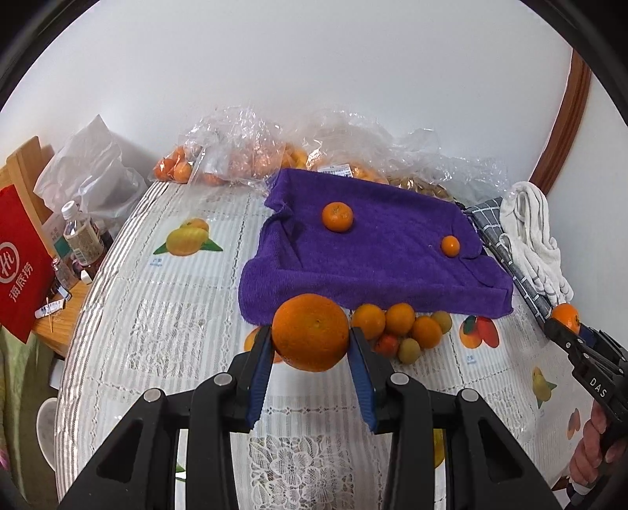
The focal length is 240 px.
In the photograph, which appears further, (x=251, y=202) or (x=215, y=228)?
(x=251, y=202)

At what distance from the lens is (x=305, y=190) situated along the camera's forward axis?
346 mm

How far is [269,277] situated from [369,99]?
0.400 metres

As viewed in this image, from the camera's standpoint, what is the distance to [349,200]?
0.367 m

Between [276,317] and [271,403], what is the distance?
0.344 feet

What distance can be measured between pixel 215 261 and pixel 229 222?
0.224 feet

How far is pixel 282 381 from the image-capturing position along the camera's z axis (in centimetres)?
18.9

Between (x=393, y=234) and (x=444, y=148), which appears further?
(x=444, y=148)

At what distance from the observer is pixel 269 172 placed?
34.2cm

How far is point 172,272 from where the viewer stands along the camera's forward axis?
0.235 metres

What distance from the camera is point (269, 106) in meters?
0.373

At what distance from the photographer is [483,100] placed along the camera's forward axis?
330mm

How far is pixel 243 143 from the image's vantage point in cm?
32.9

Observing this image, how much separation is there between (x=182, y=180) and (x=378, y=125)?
354 mm

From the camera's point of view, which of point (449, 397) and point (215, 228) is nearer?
point (449, 397)

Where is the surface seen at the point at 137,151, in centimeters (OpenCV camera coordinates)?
(-39.7, -27.8, 39.7)

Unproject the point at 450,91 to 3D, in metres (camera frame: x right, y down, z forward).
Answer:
(0.291, -0.377, 0.332)
